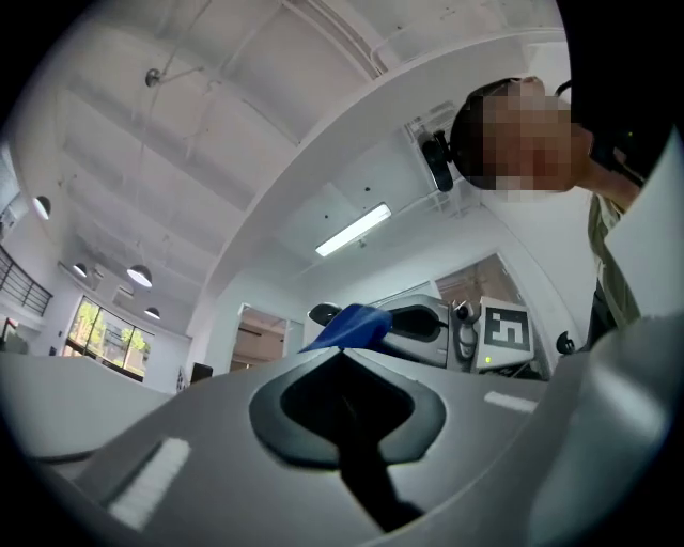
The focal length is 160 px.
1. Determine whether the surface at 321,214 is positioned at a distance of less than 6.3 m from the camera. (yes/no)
yes
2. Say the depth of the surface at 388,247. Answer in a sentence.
The surface at 388,247 is at a depth of 2.88 m.
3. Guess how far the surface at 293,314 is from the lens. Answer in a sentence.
The surface at 293,314 has a depth from the camera of 3.07 m.
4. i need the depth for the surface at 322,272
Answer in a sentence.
In camera coordinates, the surface at 322,272 has a depth of 3.76 m.
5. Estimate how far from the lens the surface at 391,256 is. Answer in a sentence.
In this image, the depth of the surface at 391,256 is roughly 2.75 m.
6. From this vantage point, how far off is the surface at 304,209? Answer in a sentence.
Looking through the camera, the surface at 304,209 is about 2.59 m away.
